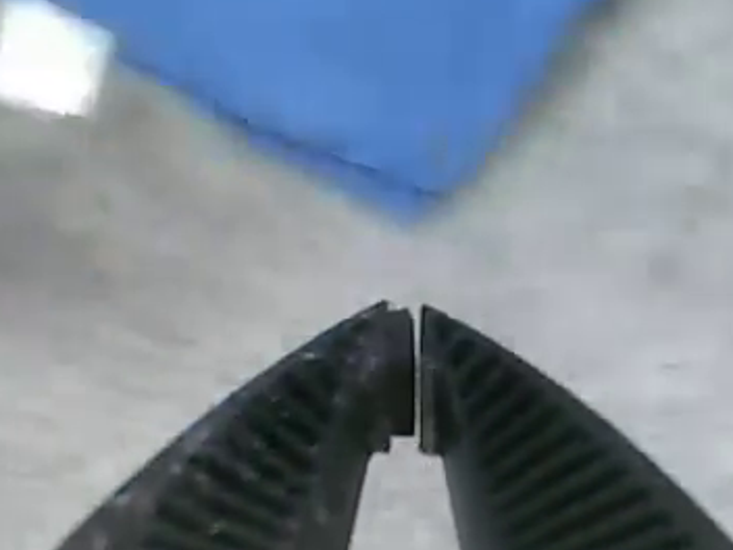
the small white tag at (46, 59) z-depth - 18.8 cm
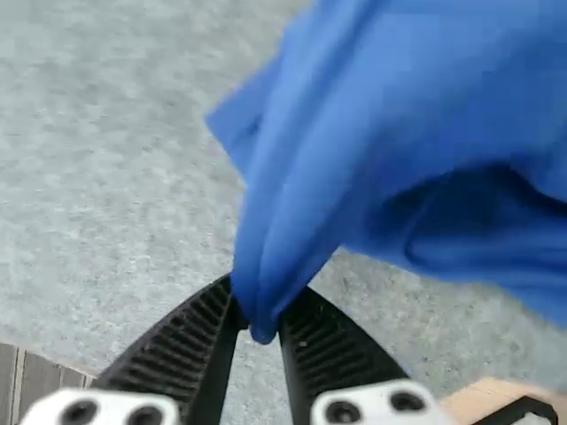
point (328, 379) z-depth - 8.6 cm
